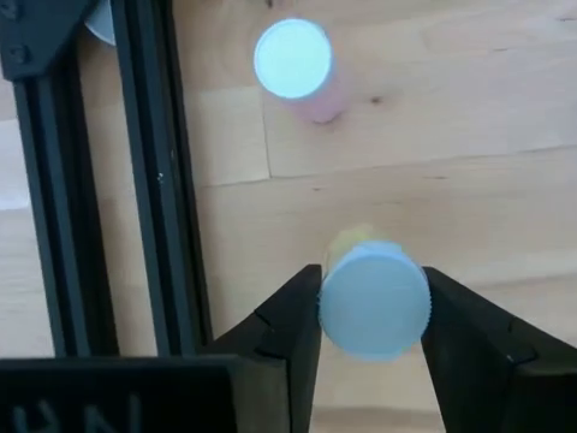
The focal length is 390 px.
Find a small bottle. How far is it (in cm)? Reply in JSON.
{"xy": [372, 298], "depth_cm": 8.9}
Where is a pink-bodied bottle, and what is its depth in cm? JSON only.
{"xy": [295, 63], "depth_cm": 12.3}
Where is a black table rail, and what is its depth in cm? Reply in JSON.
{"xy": [166, 181], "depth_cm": 17.8}
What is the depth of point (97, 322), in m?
0.197
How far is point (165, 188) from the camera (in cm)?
17.8
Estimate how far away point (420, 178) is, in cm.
18.3
